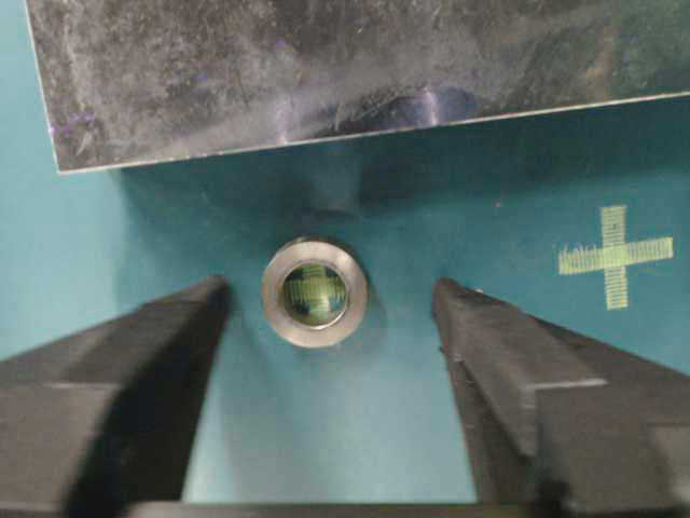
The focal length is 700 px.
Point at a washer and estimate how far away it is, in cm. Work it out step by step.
Location: (314, 292)
Edge pixels: (314, 237), (314, 348)
Size in the image = 348 − 237 = 111 px
Actual size ≈ 2.6 cm
Distance = focal length × actual size / size in the image = 700 × 2.6 / 111 = 16.4 cm
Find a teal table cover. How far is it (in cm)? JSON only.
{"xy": [357, 453], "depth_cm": 17.7}
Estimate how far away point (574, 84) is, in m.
0.134
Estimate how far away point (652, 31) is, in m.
0.132
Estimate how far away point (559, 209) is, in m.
0.164
